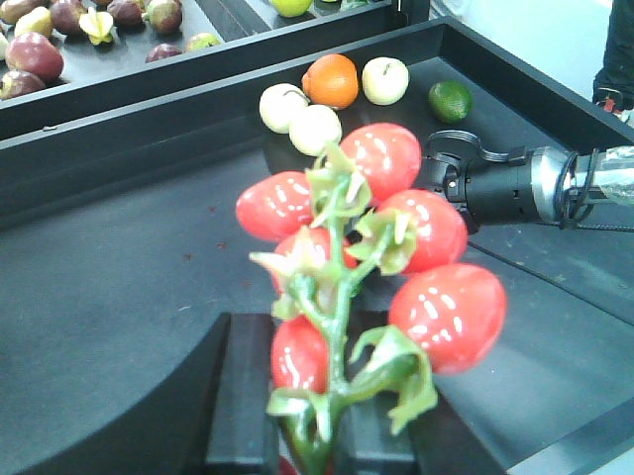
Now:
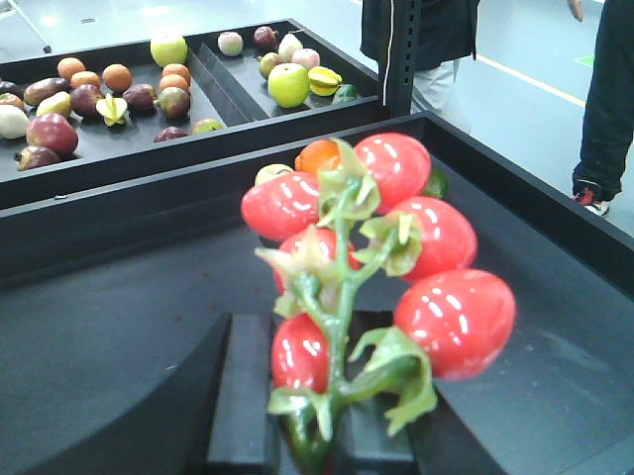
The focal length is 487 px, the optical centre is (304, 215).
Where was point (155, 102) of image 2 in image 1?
[143, 15]
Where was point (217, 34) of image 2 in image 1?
out of view
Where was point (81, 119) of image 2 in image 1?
[65, 38]
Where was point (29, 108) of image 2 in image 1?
[6, 27]
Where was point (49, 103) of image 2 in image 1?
[27, 21]
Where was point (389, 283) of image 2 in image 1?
hidden
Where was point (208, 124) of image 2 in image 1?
[203, 39]
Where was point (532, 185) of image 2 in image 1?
[566, 99]
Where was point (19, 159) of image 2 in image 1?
[1, 87]
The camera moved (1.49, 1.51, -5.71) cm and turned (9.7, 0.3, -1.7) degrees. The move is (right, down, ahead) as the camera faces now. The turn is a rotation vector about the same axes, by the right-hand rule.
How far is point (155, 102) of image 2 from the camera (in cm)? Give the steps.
In image 1: (143, 15)
Lens distortion: small
Corrected for the turn = (143, 15) rotated by (-9.7, -0.3, 1.7) degrees = (153, 101)
Shift in x = 153 − 155 = -2 px, too small to triangulate
Estimated depth ≈ 121.5 cm
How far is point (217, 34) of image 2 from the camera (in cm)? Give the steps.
In image 1: out of view, so can't triangulate
Estimated depth ≈ 158.6 cm
